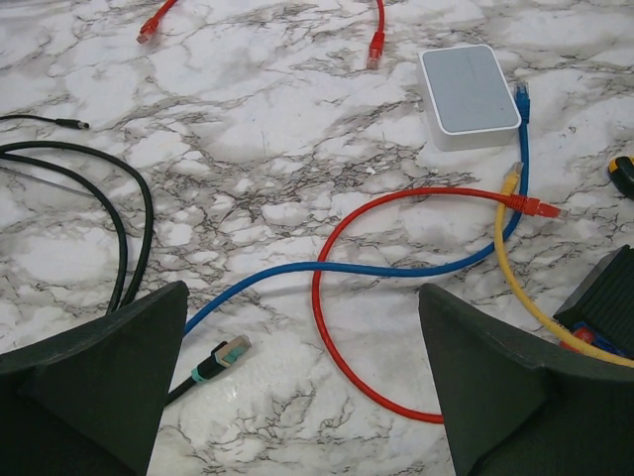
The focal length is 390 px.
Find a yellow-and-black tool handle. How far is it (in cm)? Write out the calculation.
Pixel: (617, 164)
Edges: (621, 157), (621, 191)
Size in pixels = 191 - 157 = 34 px
Physical size ≈ 2.8 cm
Depth = focal length × physical size / size in pixels = 390 × 2.8 / 34 = 32.1 cm
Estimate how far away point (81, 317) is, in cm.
30.1
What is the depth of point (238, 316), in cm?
29.3
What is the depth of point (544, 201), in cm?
31.5
